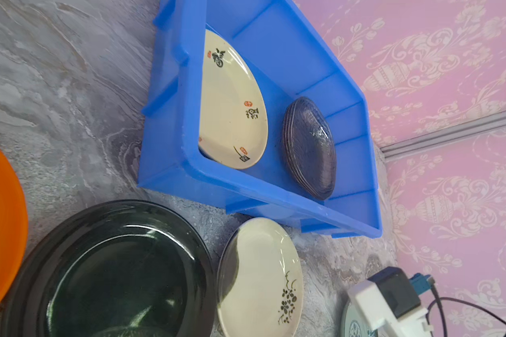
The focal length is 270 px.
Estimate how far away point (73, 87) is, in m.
0.215
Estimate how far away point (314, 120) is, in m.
0.465
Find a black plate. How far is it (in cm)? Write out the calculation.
Position in the image: (116, 278)
Endpoints: (6, 305), (214, 312)
Size in the image = sqrt((214 - 6)**2 + (312 - 305)**2) = 208 px
True size ~ 14.7 cm
Depth = focal length * true size / size in the image = 270 * 14.7 / 208 = 19.1 cm
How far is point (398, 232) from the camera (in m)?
0.862
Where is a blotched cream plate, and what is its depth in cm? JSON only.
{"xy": [234, 119], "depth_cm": 33.9}
